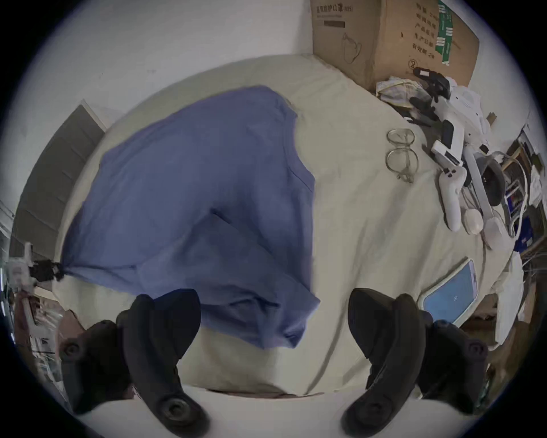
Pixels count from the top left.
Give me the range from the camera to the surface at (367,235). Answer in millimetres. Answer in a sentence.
The surface at (367,235) lies at roughly 173 mm from the camera.
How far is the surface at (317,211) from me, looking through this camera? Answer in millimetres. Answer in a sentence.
The camera is separated from the surface at (317,211) by 192 mm.
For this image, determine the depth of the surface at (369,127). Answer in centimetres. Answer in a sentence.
The camera is separated from the surface at (369,127) by 25.0 cm.
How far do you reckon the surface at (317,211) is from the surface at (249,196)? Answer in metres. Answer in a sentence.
A string stretched from the surface at (317,211) to the surface at (249,196) would measure 0.088 m.
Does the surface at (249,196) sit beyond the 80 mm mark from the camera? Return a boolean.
True
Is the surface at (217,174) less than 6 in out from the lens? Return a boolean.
False
